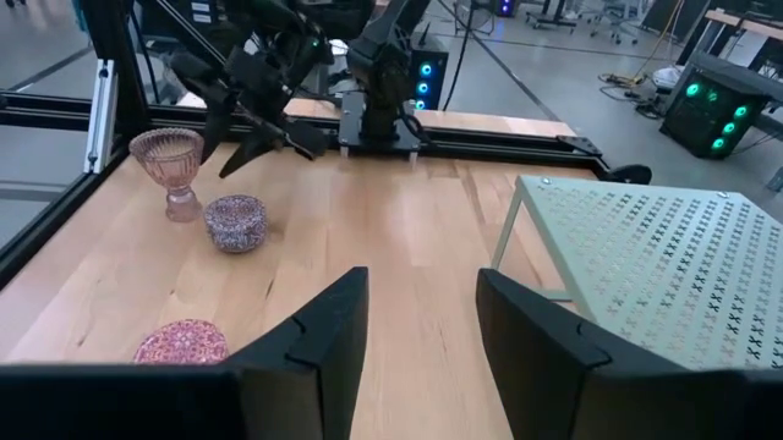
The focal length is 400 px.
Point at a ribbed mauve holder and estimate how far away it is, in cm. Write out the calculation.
Location: (166, 148)
Edges: (166, 128), (166, 215)
Size in the image = 215 - 128 = 87 px
True size: about 9.8 cm
Distance from the camera = focal length * true size / size in the image = 400 * 9.8 / 87 = 45.1 cm
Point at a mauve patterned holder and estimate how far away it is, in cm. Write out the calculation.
Location: (235, 214)
Edges: (207, 224), (266, 224)
Size in the image = 266 - 207 = 59 px
True size: about 5.7 cm
Distance from the camera = focal length * true size / size in the image = 400 * 5.7 / 59 = 38.6 cm
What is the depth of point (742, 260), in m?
0.289
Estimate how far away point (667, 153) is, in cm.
279.6
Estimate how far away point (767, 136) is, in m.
3.205
